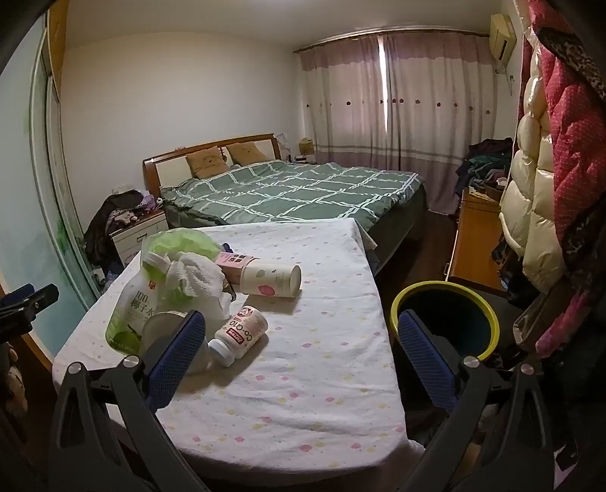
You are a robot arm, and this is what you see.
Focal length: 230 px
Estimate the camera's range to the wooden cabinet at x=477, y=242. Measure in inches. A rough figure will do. About 33 in from the camera.
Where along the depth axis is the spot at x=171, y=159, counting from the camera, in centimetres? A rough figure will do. It's about 212 cm away.
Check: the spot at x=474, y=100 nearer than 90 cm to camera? no
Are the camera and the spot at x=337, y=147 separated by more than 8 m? no
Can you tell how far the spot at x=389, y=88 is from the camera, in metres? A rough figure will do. 2.39 m.
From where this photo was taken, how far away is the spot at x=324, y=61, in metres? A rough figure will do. Depth: 2.71 m.
